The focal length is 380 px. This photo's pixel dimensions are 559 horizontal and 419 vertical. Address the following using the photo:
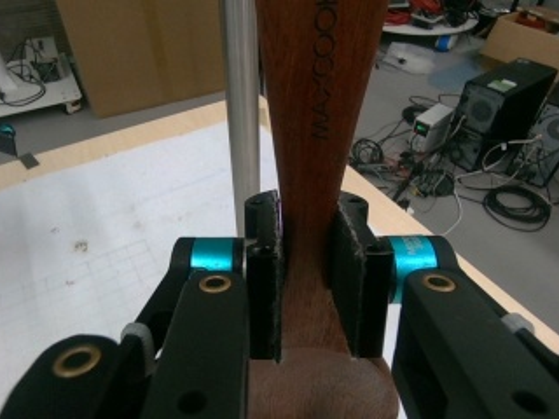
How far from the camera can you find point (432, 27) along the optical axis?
2.689 m

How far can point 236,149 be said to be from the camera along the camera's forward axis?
0.248 m

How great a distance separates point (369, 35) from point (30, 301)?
467 millimetres

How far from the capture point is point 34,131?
1865 mm

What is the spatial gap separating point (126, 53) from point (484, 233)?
1.799 meters

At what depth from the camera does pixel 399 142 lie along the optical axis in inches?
73.98

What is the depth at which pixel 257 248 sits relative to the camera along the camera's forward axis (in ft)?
0.262

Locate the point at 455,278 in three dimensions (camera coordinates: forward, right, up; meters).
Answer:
(0.071, 0.032, -0.013)

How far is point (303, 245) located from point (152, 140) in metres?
0.633

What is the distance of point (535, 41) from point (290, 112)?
268.8 centimetres

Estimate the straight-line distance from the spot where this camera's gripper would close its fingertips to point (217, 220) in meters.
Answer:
0.403

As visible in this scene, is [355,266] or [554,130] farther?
[554,130]

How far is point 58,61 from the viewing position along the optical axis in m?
2.068

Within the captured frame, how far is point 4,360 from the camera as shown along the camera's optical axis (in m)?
0.357

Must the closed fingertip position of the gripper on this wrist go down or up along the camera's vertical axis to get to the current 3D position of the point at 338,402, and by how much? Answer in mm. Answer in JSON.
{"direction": "down", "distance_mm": 44}

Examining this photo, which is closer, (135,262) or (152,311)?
(152,311)

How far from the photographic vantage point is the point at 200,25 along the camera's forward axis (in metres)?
1.936

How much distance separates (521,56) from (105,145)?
8.095 feet

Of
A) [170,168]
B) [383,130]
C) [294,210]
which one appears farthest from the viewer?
[383,130]

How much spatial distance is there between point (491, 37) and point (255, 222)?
2.860 metres

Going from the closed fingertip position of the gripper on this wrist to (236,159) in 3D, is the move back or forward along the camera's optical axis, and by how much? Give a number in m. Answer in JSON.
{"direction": "forward", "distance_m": 0.138}

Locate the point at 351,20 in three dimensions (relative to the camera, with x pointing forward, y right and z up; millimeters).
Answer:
(63, 12, 31)

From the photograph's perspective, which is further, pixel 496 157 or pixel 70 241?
pixel 496 157

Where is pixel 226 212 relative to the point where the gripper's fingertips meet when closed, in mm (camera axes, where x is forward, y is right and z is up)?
(405, -77, 5)

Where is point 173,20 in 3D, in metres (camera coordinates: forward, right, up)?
(1.859, -0.527, 0.944)

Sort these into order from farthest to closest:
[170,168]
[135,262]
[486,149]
[486,149] → [170,168] → [135,262]

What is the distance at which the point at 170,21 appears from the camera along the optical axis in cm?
185.4
